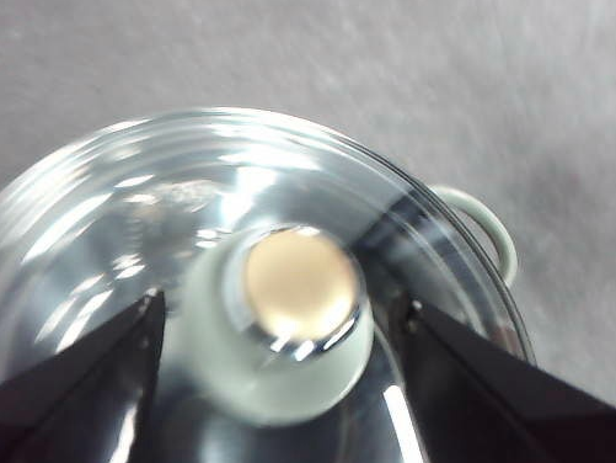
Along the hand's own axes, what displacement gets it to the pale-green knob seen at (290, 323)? 0.4 cm right, then 2.7 cm down, then 3.4 cm forward
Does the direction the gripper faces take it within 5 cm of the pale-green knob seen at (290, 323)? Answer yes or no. yes
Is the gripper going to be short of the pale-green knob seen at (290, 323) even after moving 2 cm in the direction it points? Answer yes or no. yes
